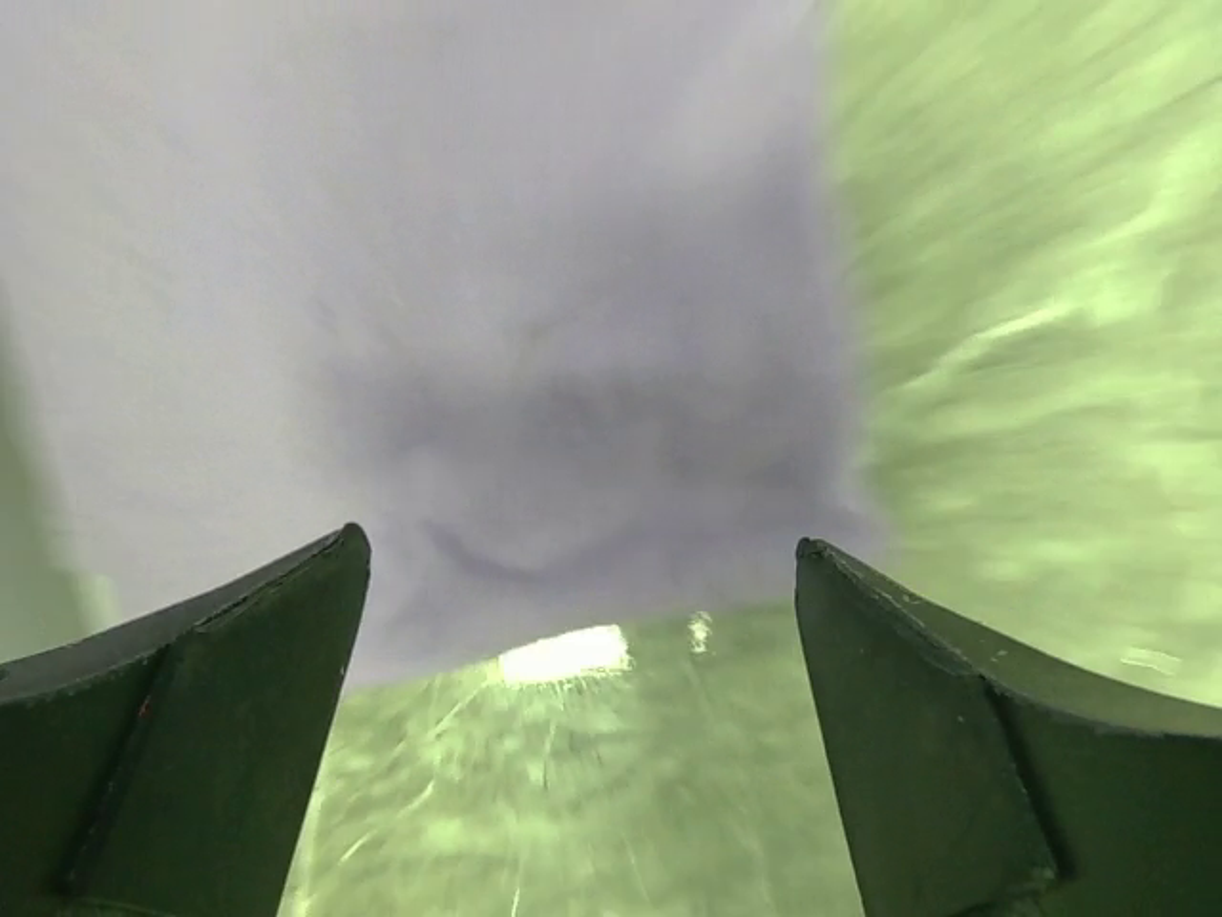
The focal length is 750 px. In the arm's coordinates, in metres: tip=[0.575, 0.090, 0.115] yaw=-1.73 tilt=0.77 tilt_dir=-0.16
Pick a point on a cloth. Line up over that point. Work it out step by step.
Cloth: pixel (472, 277)
Spot straight below the gripper: (593, 487)
Offset right in the image ≈ -0.037 m
Offset up in the image ≈ 0.065 m
Image right, in the arm's axes = (cos(yaw), sin(yaw)) = (cos(-1.73), sin(-1.73)) = (-0.159, -0.987)
Image up, in the arm's axes = (-sin(yaw), cos(yaw)) = (0.987, -0.159)
Move = offset right * image right + offset up * image up = -0.037 * (-0.159, -0.987) + 0.065 * (0.987, -0.159) = (0.070, 0.026) m
New position = tip + move = (0.575, 0.090) + (0.070, 0.026) = (0.645, 0.116) m
Length of the move = sqrt(0.070^2 + 0.026^2) = 0.075 m
Lined up before the move (within 0.02 m)? 0.075 >= 0.02, so no
